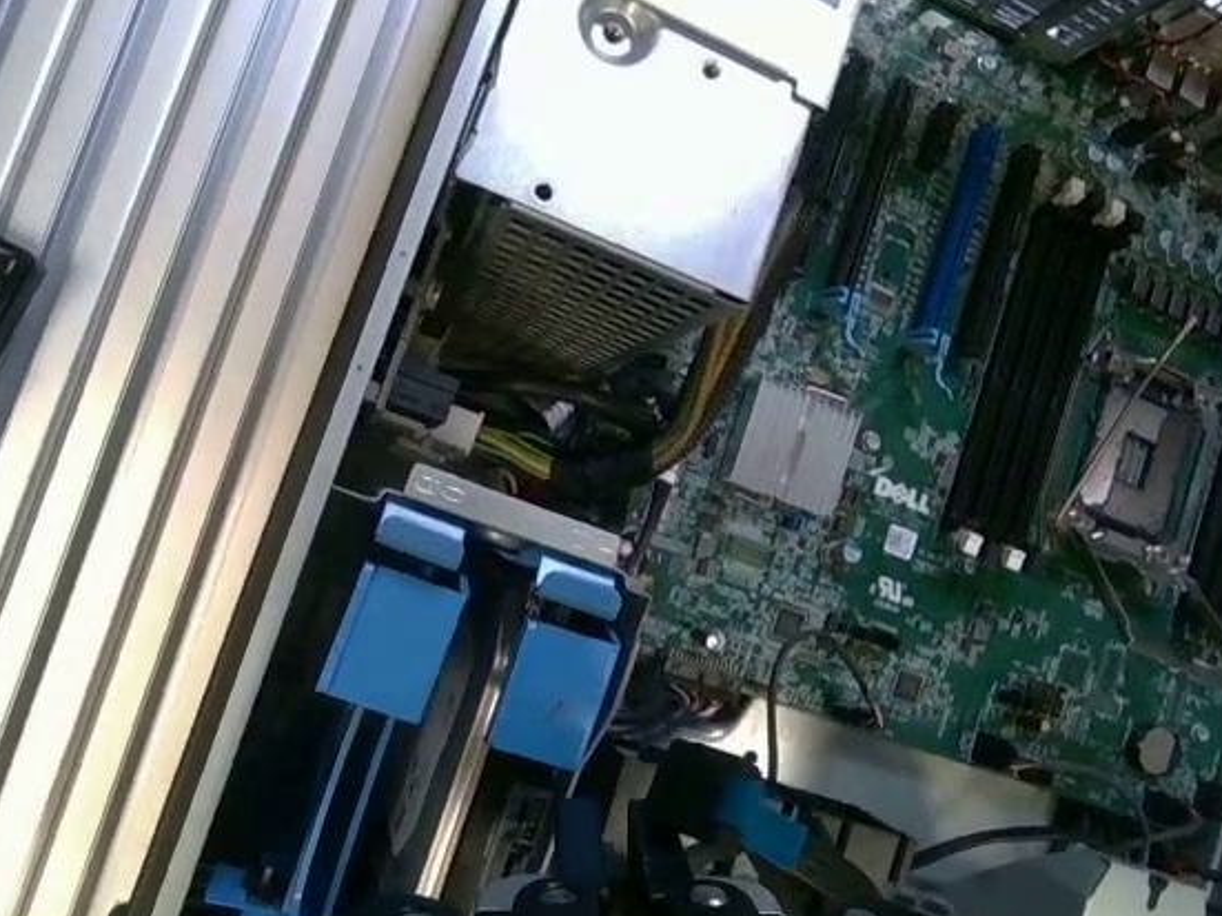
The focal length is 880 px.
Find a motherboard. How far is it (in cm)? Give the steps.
Position in the image: (988, 391)
Endpoints: (912, 746), (1135, 112)
Size in the image = √((1135 − 912)² + (746 − 112)²) = 672 px
Actual size ≈ 27.6 cm
Depth = focal length × actual size / size in the image = 880 × 27.6 / 672 = 36.1 cm
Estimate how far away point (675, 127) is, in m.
0.167
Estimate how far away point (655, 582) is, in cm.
31.7
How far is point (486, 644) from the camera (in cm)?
18.3
